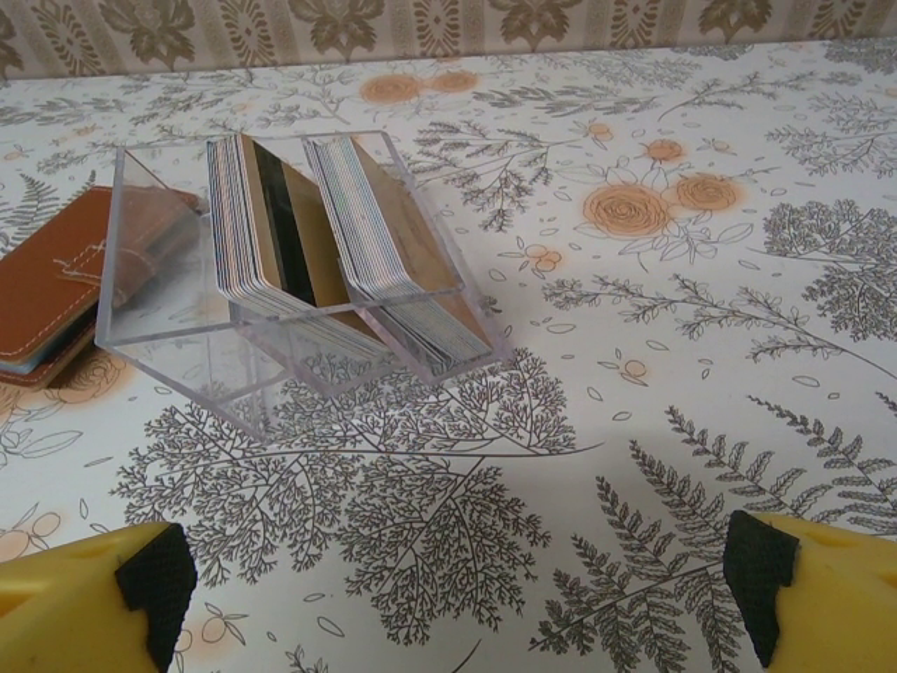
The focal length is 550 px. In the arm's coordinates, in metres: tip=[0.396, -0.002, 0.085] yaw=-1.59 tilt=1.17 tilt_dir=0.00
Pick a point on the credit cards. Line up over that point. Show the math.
Credit cards: pixel (344, 225)
Going straight down, the gripper lands at: (475, 644)
Offset right in the picture ≈ -0.035 m
Offset up in the picture ≈ 0.108 m
Picture right, in the arm's axes = (cos(yaw), sin(yaw)) = (cos(-1.59), sin(-1.59)) = (-0.019, -1.000)
Picture up, in the arm's axes = (-sin(yaw), cos(yaw)) = (1.000, -0.019)
Move = offset right × picture right + offset up × picture up = -0.035 × (-0.019, -1.000) + 0.108 × (1.000, -0.019) = (0.109, 0.033) m
Target = tip + move = (0.396, -0.002) + (0.109, 0.033) = (0.505, 0.031) m
Distance to move = √(0.109² + 0.033²) = 0.114 m
Lined up before the move (within 0.02 m)? 0.114 ≥ 0.02, so no
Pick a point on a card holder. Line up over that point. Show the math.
Card holder: pixel (58, 288)
Going straight down, the gripper lands at: (475, 644)
Offset right in the picture ≈ -0.157 m
Offset up in the picture ≈ 0.123 m
Picture right, in the arm's axes = (cos(yaw), sin(yaw)) = (cos(-1.59), sin(-1.59)) = (-0.019, -1.000)
Picture up, in the arm's axes = (-sin(yaw), cos(yaw)) = (1.000, -0.019)
Move = offset right × picture right + offset up × picture up = -0.157 × (-0.019, -1.000) + 0.123 × (1.000, -0.019) = (0.126, 0.155) m
Target = tip + move = (0.396, -0.002) + (0.126, 0.155) = (0.522, 0.153) m
Distance to move = √(0.126² + 0.155²) = 0.200 m
Lined up before the move (within 0.02 m)? 0.200 ≥ 0.02, so no
